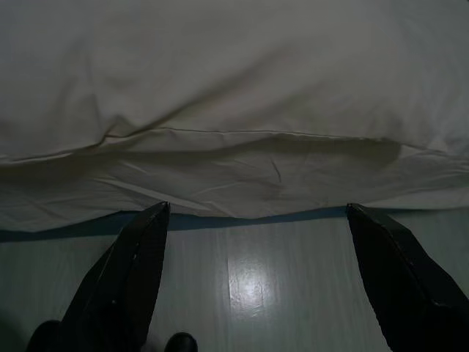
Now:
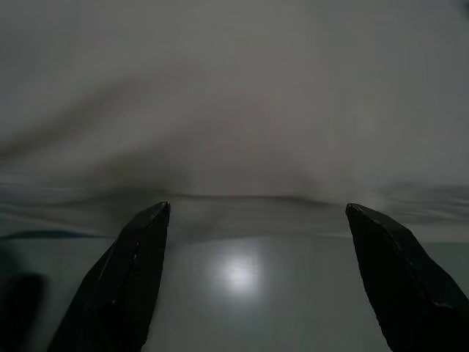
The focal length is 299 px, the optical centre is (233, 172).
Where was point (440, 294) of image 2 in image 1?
on the gripper
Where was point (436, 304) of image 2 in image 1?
on the gripper
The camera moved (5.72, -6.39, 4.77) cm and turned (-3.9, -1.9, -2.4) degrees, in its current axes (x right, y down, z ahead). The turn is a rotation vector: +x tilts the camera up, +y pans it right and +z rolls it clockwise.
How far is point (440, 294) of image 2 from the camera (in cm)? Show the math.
Match in image 1: it moves with the camera, so can't triangulate
Depth: about 6.5 cm
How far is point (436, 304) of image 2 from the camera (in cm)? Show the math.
Match in image 1: it moves with the camera, so can't triangulate
Depth: about 6.3 cm
